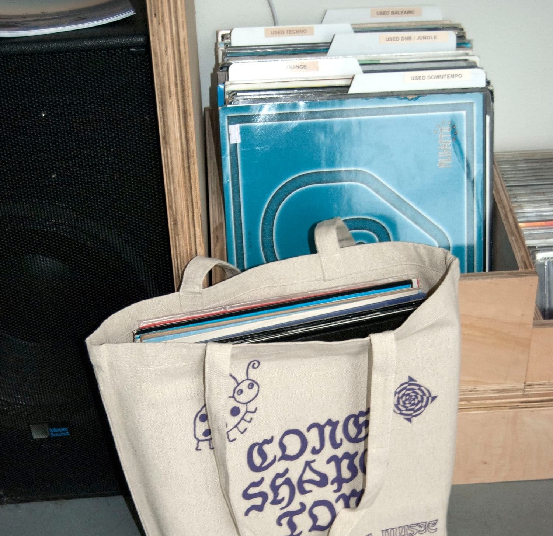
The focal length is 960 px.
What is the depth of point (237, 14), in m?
1.282
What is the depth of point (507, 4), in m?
1.281
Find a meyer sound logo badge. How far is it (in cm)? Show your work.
Pixel: (49, 430)
Edge pixels: (31, 431), (68, 429)
Apparent size = sqrt((68 - 31)^2 + (431 - 429)^2) = 37 px
True size: about 4.4 cm
Depth = focal length * true size / apparent size = 960 * 4.4 / 37 = 114.2 cm
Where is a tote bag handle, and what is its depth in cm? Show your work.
Pixel: (375, 424)
Edge pixels: (207, 407), (390, 436)
Apparent size = sqrt((390 - 207)^2 + (436 - 407)^2) = 185 px
True size: about 18.1 cm
Depth = focal length * true size / apparent size = 960 * 18.1 / 185 = 93.9 cm
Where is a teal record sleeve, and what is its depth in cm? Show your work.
Pixel: (359, 173)
Edge pixels: (224, 180), (489, 166)
Apparent size = sqrt((489 - 224)^2 + (180 - 166)^2) = 265 px
True size: about 32.3 cm
Depth = focal length * true size / apparent size = 960 * 32.3 / 265 = 117.0 cm
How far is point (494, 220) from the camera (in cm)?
119.4
